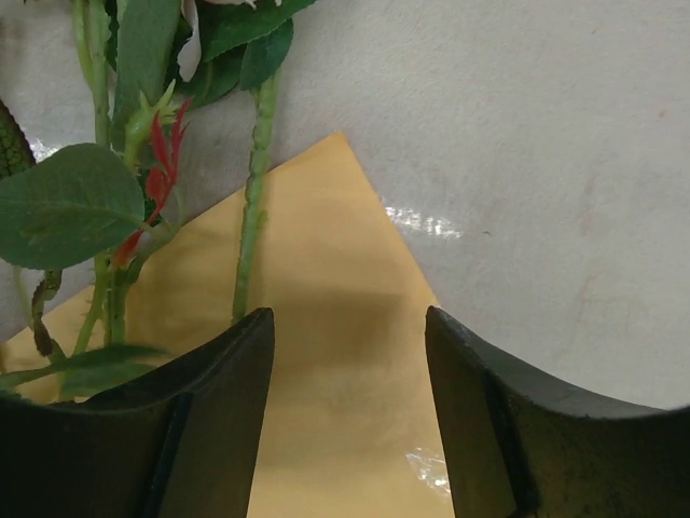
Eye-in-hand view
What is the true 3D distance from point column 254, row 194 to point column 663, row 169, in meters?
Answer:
0.181 meters
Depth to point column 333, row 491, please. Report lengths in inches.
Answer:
6.8 inches
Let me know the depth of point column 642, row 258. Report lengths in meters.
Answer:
0.194 meters
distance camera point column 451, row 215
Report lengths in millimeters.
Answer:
170 millimeters
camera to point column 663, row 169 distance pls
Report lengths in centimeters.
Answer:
19.0 centimeters
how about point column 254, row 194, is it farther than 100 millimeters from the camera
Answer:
yes
